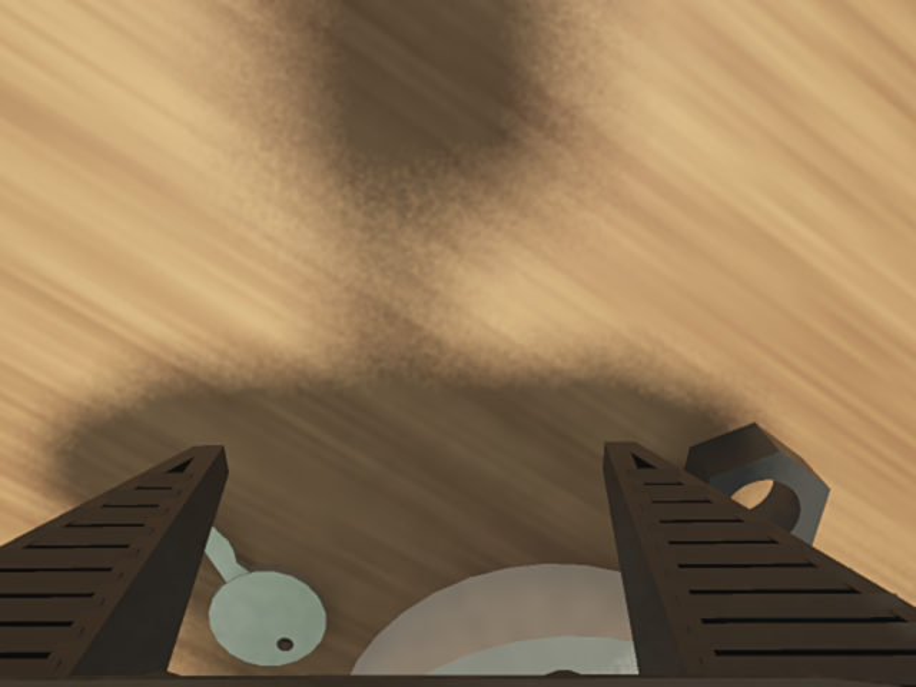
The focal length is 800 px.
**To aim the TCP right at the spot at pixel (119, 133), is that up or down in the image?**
up

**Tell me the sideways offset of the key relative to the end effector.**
left: 3.8 cm

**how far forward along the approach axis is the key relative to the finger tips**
2.9 cm

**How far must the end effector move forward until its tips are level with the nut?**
2.9 cm

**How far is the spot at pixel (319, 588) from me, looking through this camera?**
18.4 cm

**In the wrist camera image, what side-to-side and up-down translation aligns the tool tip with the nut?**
right: 6.8 cm; down: 2.2 cm

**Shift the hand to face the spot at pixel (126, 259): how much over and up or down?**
left: 5.8 cm; up: 1.6 cm

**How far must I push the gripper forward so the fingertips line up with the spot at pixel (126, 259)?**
4.2 cm

